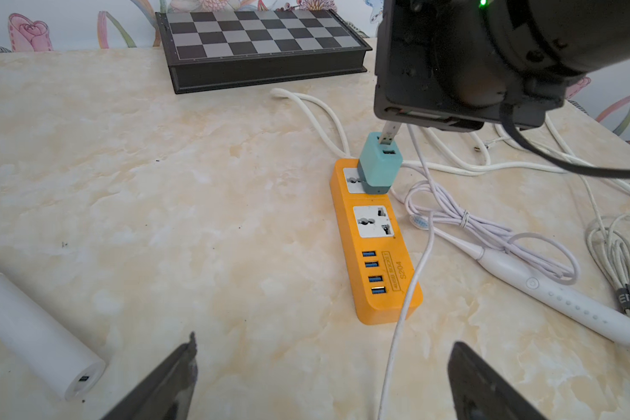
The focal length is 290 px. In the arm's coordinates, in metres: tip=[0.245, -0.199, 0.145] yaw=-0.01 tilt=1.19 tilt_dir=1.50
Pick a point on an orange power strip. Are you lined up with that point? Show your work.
Orange power strip: at (381, 272)
Where the gripper would land if it went straight down: (293, 415)
Gap right in the picture ≈ 0.064 m
Gap up in the picture ≈ 0.090 m
Picture right, in the arm's axes = (cos(yaw), sin(yaw)) = (cos(-0.01), sin(-0.01)) = (1.000, -0.010)
Picture up, in the arm's axes = (-sin(yaw), cos(yaw)) = (0.010, 1.000)
Move = gap right × picture right + gap up × picture up = 0.064 × (1.000, -0.010) + 0.090 × (0.010, 1.000) = (0.065, 0.089) m
Target = tip + move = (0.245, -0.199) + (0.065, 0.089) = (0.310, -0.110) m
Distance to move = √(0.065² + 0.089²) = 0.110 m
Lined up (within 0.02 m)? 0.110 ≥ 0.02, so no
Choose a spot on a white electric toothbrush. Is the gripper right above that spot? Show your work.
White electric toothbrush: at (17, 316)
Where the gripper would land if it went straight down: (293, 415)
Gap right in the picture ≈ -0.188 m
Gap up in the picture ≈ 0.045 m
Picture right, in the arm's axes = (cos(yaw), sin(yaw)) = (cos(-0.01), sin(-0.01)) = (1.000, -0.010)
Picture up, in the arm's axes = (-sin(yaw), cos(yaw)) = (0.010, 1.000)
Move = gap right × picture right + gap up × picture up = -0.188 × (1.000, -0.010) + 0.045 × (0.010, 1.000) = (-0.188, 0.047) m
Target = tip + move = (0.245, -0.199) + (-0.188, 0.047) = (0.057, -0.152) m
Distance to move = √((-0.188)² + 0.047²) = 0.194 m
Lined up (within 0.02 m)? 0.194 ≥ 0.02, so no
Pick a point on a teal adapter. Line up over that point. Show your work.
Teal adapter: at (377, 168)
Where the gripper would land if it went straight down: (293, 415)
Gap right in the picture ≈ 0.061 m
Gap up in the picture ≈ 0.170 m
Picture right, in the arm's axes = (cos(yaw), sin(yaw)) = (cos(-0.01), sin(-0.01)) = (1.000, -0.010)
Picture up, in the arm's axes = (-sin(yaw), cos(yaw)) = (0.010, 1.000)
Move = gap right × picture right + gap up × picture up = 0.061 × (1.000, -0.010) + 0.170 × (0.010, 1.000) = (0.063, 0.169) m
Target = tip + move = (0.245, -0.199) + (0.063, 0.169) = (0.308, -0.030) m
Distance to move = √(0.063² + 0.169²) = 0.180 m
Lined up before moving (within 0.02 m)? 0.180 ≥ 0.02, so no
